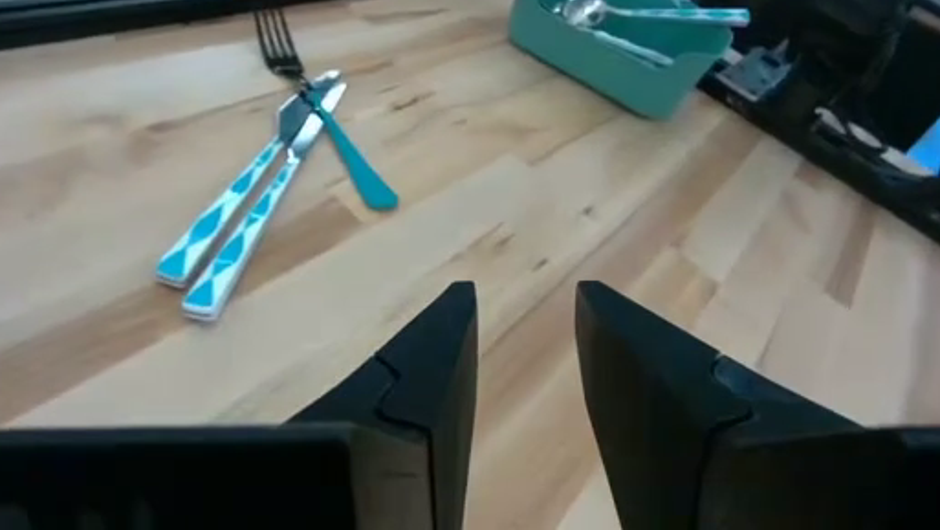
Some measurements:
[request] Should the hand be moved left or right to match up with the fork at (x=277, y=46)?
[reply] left
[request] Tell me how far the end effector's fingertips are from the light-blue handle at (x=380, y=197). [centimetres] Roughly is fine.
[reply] 27
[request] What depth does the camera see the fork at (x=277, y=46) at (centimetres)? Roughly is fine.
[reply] 45
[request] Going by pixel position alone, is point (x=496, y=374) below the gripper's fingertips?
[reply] yes
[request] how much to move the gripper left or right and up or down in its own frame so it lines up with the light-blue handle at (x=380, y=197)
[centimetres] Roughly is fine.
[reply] left 7 and down 6
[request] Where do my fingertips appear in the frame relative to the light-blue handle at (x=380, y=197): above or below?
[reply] below
